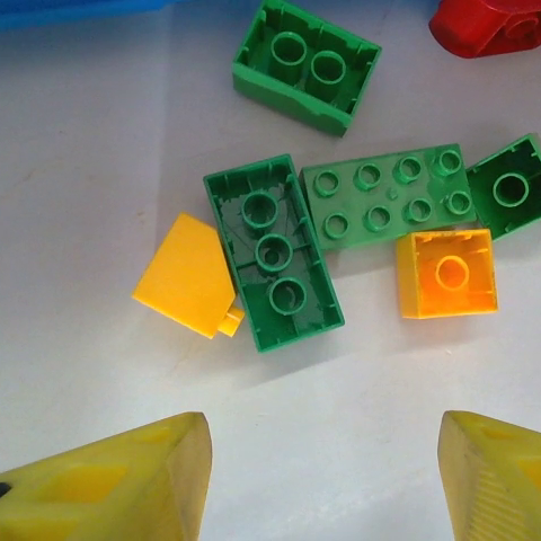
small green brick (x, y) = <516, 186>
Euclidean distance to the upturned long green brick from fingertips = 7.8 centimeters
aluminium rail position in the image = Not in frame
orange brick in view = True
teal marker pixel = Not in the image
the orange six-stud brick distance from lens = Orange six-stud brick not found
